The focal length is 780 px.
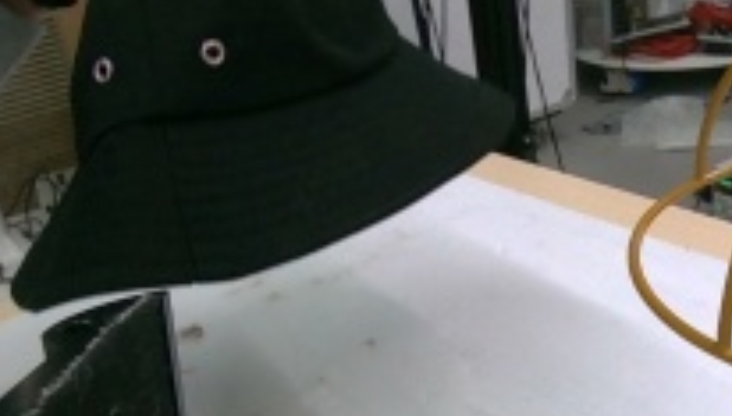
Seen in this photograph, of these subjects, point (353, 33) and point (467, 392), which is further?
point (467, 392)

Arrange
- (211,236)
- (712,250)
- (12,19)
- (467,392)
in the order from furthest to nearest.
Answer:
(712,250)
(467,392)
(12,19)
(211,236)

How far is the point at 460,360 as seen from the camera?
1.702 ft

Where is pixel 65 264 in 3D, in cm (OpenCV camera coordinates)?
(-10.4, 2.1, 28.2)

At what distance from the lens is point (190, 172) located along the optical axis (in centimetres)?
28.9

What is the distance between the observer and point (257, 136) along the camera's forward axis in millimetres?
302

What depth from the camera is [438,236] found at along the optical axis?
2.302 feet

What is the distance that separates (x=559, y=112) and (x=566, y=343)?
7.918 ft

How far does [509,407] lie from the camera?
46.2 cm

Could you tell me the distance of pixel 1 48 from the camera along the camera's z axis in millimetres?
446

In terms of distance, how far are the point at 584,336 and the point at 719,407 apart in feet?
0.369

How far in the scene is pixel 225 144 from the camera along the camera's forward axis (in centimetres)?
29.7

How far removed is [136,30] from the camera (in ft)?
1.001

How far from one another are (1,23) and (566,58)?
2467 millimetres

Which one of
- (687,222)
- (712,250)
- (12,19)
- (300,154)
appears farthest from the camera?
(687,222)

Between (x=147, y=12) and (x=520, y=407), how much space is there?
11.94 inches

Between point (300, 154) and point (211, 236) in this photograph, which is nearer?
point (211, 236)

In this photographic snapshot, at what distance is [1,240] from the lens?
2225 millimetres

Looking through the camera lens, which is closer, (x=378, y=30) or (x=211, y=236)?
(x=211, y=236)

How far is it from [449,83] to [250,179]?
0.378 ft

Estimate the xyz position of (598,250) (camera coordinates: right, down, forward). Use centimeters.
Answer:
(19.1, 3.4, 61.8)

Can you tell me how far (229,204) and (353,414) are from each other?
0.246 m

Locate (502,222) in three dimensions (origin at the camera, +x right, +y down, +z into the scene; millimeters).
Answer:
(127, 13, 706)
